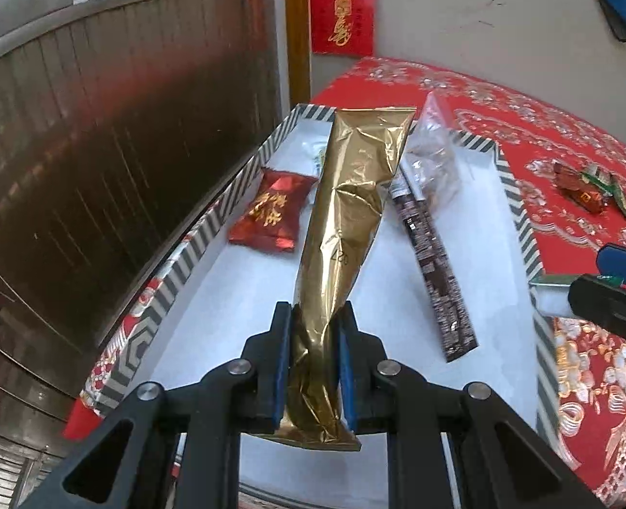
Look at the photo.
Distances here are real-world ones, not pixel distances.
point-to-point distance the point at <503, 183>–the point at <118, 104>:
46 cm
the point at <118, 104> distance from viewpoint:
30 cm
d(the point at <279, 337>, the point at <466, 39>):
79 cm
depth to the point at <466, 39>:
51 cm
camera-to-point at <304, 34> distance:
62 cm
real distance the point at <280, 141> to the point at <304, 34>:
58 cm
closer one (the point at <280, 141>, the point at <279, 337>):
The point at <279, 337>
